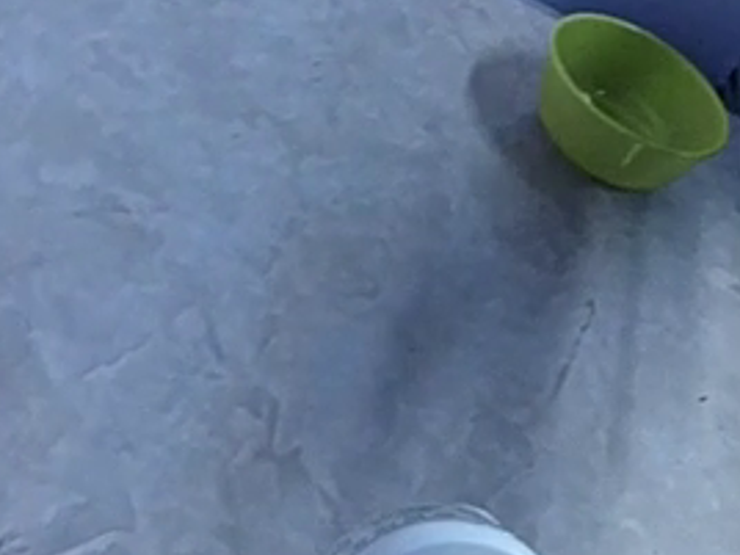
sensor-to-point x=592, y=335 distance: 44 centimetres.
camera-to-point x=363, y=484 distance: 35 centimetres.
3D dist point x=448, y=374 to point x=603, y=310: 10 centimetres.
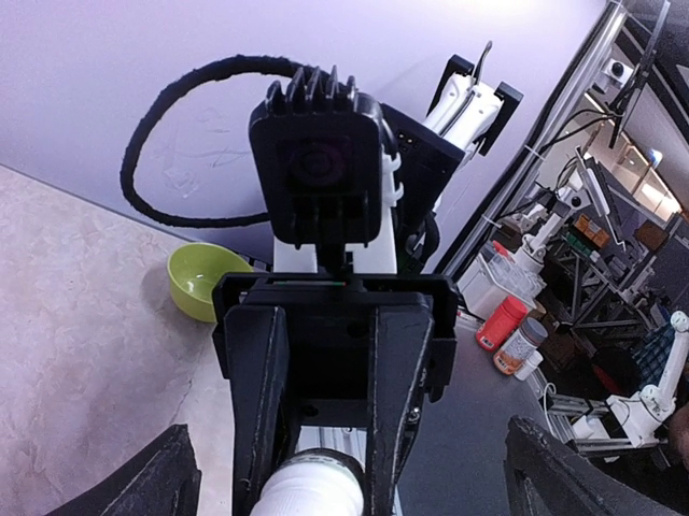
sensor-to-point x=382, y=274 distance: 15 centimetres.
camera-to-point x=314, y=419 distance: 15 centimetres.
3D dist point x=314, y=419 to point x=382, y=274: 7 centimetres.
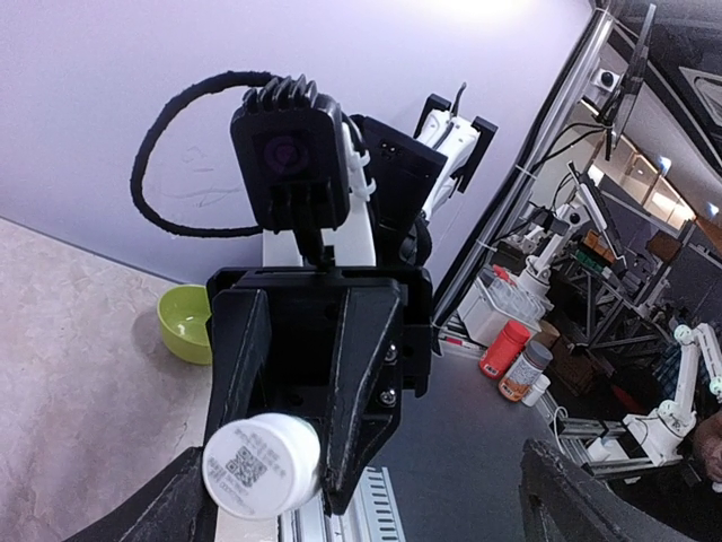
sensor-to-point x=549, y=243 distance: 119 centimetres.
camera-to-point x=692, y=204 distance: 376 centimetres.
3D dist point x=642, y=181 to point x=549, y=243: 388 centimetres.
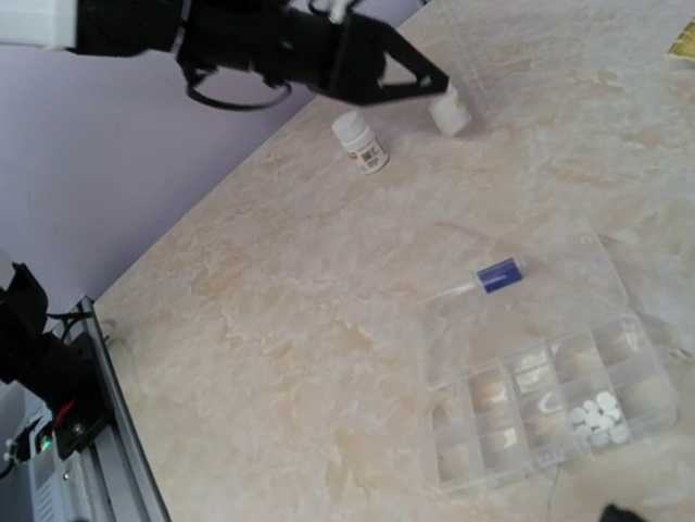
sensor-to-point x=389, y=34 distance: 40 centimetres.
camera-to-point x=29, y=147 distance: 65 centimetres.
3D dist point x=248, y=204 to point x=403, y=411: 39 centimetres.
